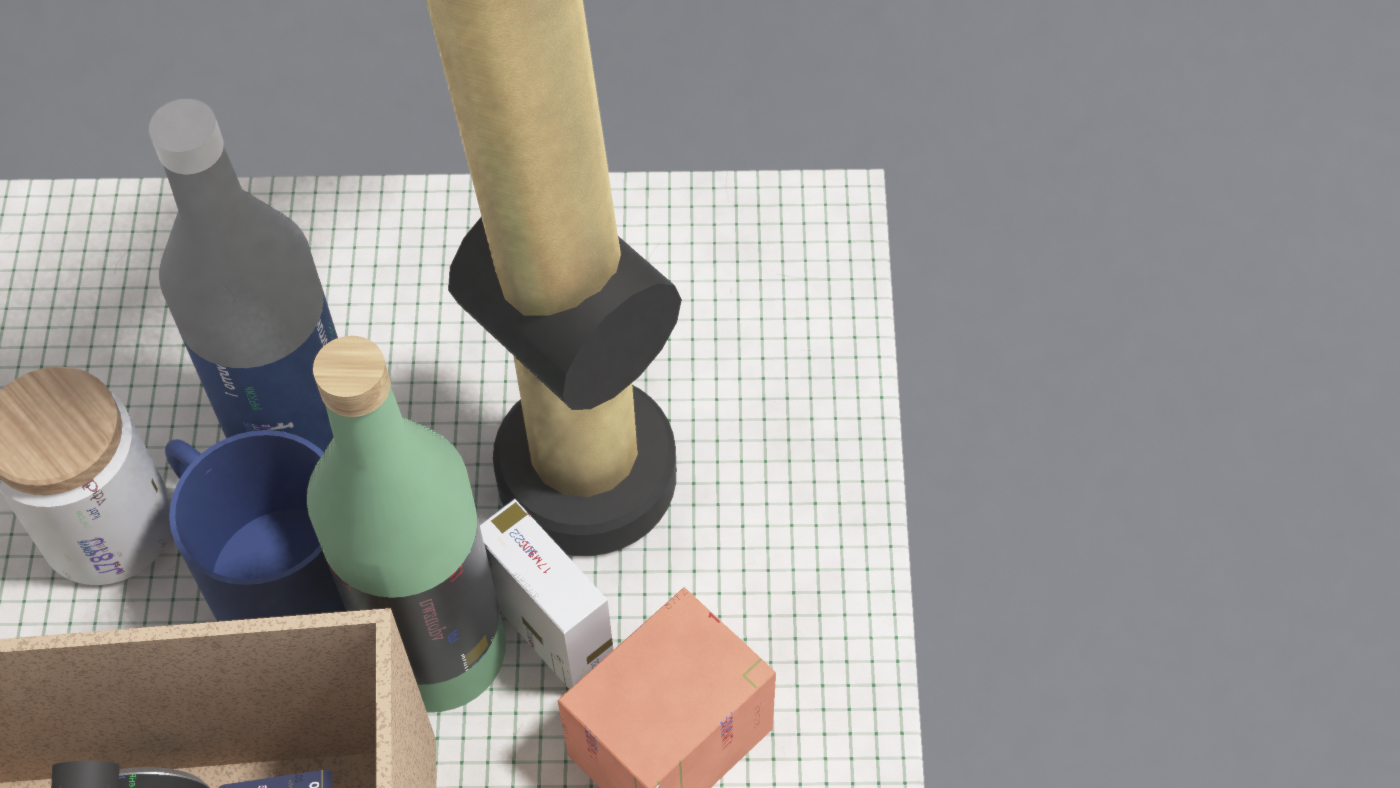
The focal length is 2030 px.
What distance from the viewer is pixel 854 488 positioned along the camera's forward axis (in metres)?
1.160

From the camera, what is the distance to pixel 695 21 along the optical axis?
98.86 inches

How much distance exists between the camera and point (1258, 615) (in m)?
2.106

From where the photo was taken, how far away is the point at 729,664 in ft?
3.345

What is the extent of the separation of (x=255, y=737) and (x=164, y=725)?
0.048 meters

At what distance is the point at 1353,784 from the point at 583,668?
3.932 ft

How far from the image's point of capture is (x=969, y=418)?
7.304 feet

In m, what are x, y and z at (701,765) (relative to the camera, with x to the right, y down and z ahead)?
(0.001, 0.188, 1.028)

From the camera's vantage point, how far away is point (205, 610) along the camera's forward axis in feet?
3.695

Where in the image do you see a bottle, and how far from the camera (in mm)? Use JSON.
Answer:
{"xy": [240, 286], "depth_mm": 985}

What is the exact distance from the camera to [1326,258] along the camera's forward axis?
2.327m

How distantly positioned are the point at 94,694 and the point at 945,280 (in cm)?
147.8

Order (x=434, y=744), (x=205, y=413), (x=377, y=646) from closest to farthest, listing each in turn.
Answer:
(x=377, y=646)
(x=434, y=744)
(x=205, y=413)

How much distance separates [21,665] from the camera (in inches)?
37.25

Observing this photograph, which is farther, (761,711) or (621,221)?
(621,221)

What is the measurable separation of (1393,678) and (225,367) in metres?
1.438

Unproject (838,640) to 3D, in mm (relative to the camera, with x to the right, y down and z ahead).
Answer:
(76, 135, 1113)
